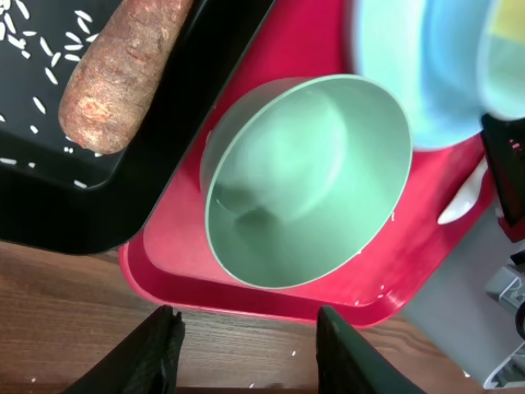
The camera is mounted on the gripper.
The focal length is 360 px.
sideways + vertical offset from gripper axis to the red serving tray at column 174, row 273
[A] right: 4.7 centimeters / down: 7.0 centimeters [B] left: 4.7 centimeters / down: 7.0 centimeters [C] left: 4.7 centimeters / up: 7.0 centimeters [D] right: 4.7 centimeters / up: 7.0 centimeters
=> B
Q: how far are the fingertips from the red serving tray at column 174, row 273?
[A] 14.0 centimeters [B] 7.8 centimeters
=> A
